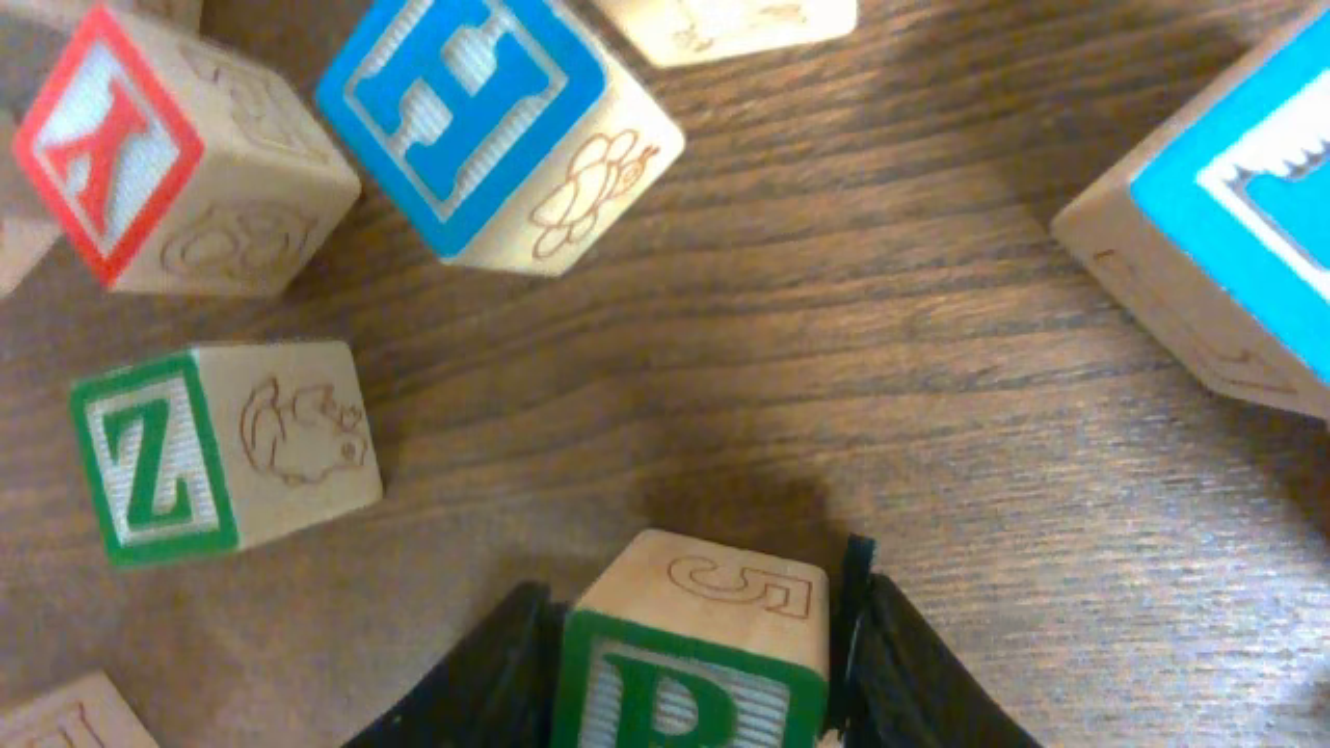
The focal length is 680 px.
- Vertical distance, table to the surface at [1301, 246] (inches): 1.3
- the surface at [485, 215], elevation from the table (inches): 1.3
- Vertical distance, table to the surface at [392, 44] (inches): 1.3
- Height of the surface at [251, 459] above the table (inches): 1.0
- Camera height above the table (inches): 4.1
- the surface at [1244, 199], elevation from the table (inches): 1.3
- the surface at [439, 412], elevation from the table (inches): 0.0
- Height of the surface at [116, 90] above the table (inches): 1.3
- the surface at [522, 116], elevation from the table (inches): 1.3
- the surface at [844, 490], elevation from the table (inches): 0.0
